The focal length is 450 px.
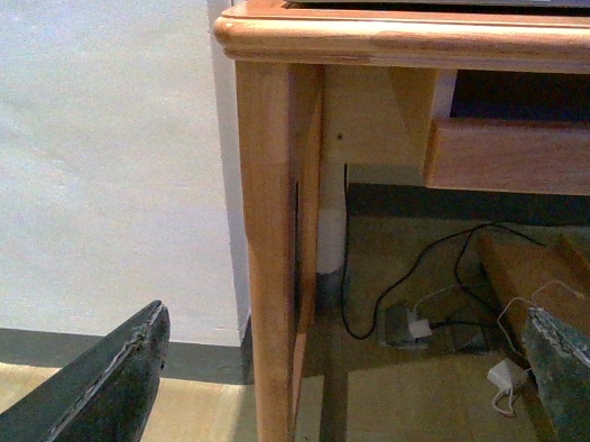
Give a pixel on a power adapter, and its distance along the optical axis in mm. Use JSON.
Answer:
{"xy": [430, 328], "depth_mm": 1067}

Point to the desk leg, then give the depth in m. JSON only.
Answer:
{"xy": [274, 277], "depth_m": 0.391}

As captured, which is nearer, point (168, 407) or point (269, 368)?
point (269, 368)

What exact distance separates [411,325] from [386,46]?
2.941 ft

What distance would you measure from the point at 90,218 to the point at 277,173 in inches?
19.99

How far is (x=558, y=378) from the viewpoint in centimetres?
8.7

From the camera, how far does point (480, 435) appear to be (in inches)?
32.62

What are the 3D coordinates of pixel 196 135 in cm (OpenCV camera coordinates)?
(-13.8, -12.0, 63.3)

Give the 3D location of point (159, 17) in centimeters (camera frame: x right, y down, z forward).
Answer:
(-16.7, -25.2, 55.8)

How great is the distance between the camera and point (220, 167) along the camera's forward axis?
65.5 cm

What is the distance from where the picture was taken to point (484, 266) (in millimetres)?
1244

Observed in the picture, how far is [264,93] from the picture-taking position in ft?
0.992

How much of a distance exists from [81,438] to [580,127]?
31.4 cm

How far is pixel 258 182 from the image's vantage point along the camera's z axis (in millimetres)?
341

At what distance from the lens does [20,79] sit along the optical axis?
0.618 meters

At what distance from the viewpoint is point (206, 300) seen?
31.34 inches

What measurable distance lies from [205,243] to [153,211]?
0.097 m

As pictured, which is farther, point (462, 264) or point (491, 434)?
point (462, 264)

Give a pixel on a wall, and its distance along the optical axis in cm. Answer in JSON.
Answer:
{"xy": [83, 132], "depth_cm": 65.1}
